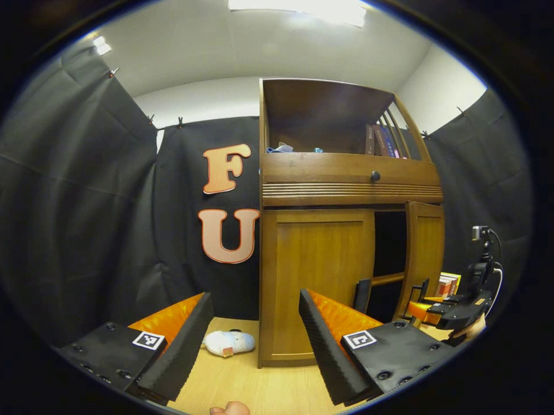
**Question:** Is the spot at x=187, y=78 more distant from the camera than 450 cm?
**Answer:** No.

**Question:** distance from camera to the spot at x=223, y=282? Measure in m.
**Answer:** About 0.866 m.

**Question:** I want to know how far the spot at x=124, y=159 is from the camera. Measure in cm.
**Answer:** About 65.2 cm.

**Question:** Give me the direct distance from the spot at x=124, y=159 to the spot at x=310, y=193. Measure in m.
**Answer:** About 0.884 m.

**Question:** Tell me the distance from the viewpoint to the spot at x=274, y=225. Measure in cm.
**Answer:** About 41.3 cm.

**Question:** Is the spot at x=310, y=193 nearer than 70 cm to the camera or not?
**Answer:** Yes.

